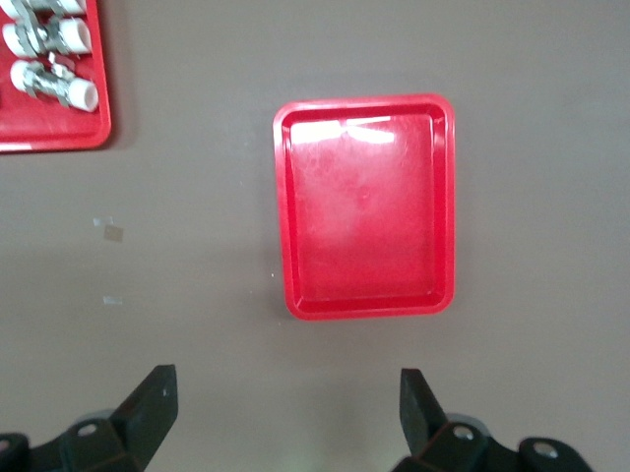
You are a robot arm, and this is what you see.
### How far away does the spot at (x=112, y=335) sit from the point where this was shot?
25.1in

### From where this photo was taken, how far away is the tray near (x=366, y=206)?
23.6in

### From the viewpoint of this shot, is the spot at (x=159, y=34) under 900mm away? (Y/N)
Y

